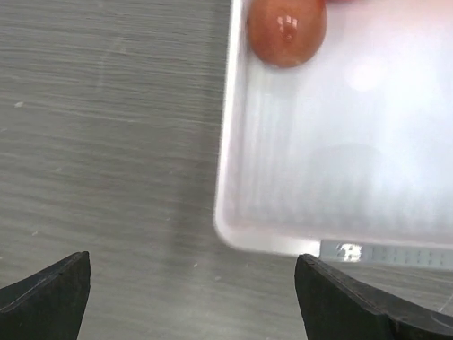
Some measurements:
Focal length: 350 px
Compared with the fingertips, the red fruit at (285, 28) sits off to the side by 6.5 cm to the right.
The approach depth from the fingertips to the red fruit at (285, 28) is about 17.9 cm.
